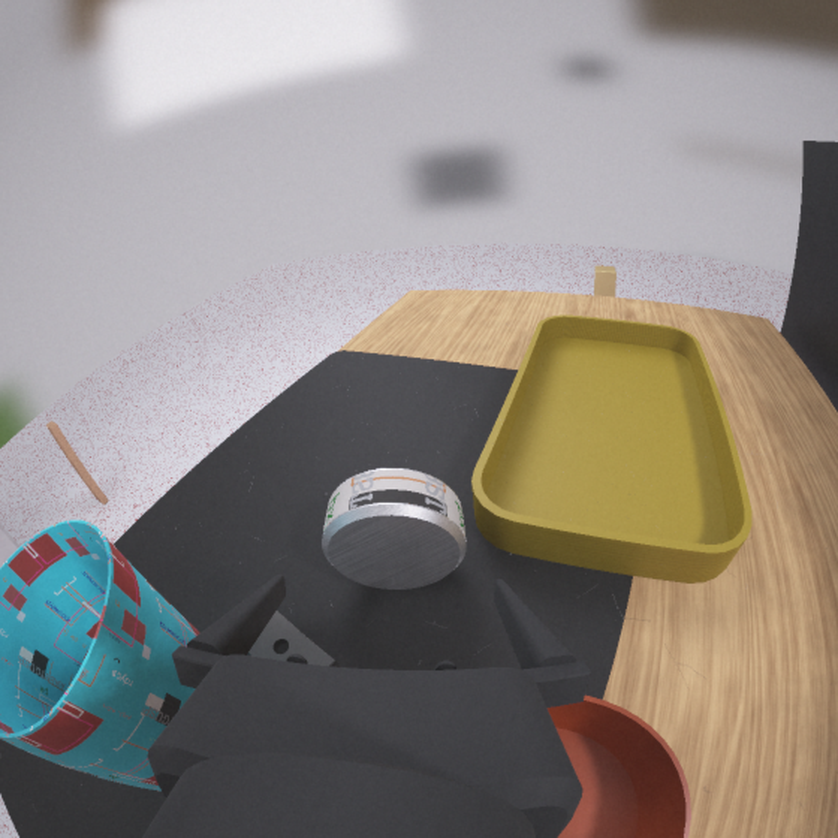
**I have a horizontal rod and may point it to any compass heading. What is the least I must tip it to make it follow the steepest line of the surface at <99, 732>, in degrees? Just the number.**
89

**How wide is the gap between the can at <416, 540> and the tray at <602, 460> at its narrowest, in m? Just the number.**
0.016

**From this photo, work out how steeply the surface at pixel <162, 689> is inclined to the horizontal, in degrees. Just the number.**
89

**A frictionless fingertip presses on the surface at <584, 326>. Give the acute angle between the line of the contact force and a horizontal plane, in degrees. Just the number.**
1

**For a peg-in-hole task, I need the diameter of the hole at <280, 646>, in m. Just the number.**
0.010

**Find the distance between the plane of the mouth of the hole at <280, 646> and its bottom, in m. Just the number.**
0.006

